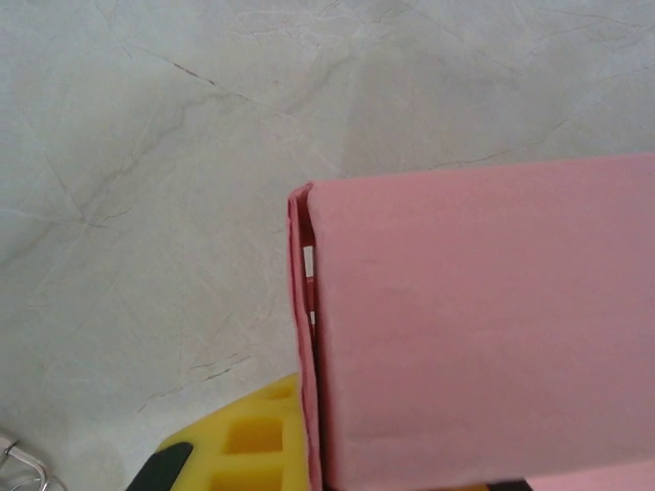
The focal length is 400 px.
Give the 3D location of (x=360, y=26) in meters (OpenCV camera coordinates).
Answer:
(0.017, -0.096, 0.174)

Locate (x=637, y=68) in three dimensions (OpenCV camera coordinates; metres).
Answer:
(0.158, -0.090, 0.199)

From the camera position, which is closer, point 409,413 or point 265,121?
point 409,413

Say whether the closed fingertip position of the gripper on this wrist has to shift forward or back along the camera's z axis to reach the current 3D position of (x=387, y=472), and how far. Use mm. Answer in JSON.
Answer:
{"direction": "back", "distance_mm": 35}

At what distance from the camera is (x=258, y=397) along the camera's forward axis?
0.258 ft

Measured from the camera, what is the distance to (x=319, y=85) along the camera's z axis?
0.17 m

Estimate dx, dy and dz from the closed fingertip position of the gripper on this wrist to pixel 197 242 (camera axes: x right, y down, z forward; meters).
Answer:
(-0.046, -0.037, 0.052)

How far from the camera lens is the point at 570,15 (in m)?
0.20

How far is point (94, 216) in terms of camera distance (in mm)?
140

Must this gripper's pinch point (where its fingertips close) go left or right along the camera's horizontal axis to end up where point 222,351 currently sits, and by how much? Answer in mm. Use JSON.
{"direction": "left", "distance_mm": 35}

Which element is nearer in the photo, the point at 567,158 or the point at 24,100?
the point at 24,100

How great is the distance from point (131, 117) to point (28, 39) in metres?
0.05

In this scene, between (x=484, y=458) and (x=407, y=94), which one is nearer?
(x=484, y=458)

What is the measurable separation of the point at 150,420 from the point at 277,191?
0.09 metres

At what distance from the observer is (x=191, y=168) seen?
14.9cm

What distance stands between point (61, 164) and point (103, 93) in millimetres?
31

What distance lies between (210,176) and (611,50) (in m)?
0.20

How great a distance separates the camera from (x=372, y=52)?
0.566 ft

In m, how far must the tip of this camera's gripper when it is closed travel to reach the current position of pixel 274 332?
0.06

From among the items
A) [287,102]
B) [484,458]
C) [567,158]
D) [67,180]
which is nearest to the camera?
[484,458]

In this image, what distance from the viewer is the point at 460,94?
177 millimetres

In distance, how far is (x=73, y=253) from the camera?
137 millimetres

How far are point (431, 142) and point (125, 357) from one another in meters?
0.14

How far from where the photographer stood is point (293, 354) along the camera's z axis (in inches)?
5.71

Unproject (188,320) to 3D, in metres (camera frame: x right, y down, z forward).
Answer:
(-0.046, 0.026, 0.140)

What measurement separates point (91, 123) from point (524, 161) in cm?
17.7

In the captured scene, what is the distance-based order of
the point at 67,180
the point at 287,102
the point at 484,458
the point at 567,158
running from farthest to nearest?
1. the point at 567,158
2. the point at 287,102
3. the point at 67,180
4. the point at 484,458
